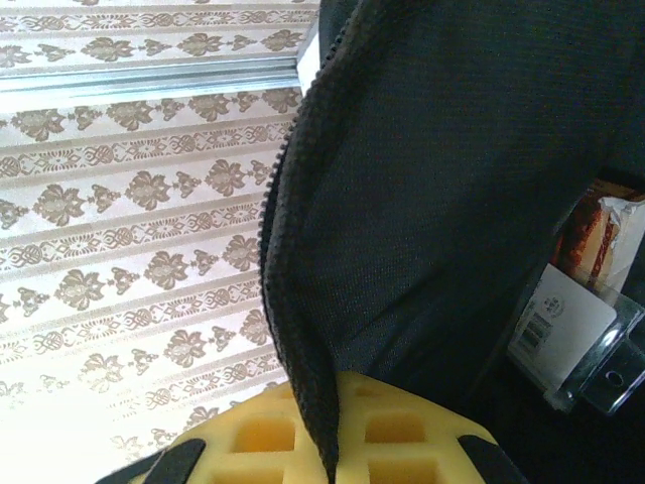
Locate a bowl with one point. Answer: I don't see any bowl in this image.
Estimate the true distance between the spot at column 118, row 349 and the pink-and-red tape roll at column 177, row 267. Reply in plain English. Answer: There isn't a pink-and-red tape roll in this view.
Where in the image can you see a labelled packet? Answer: column 564, row 318
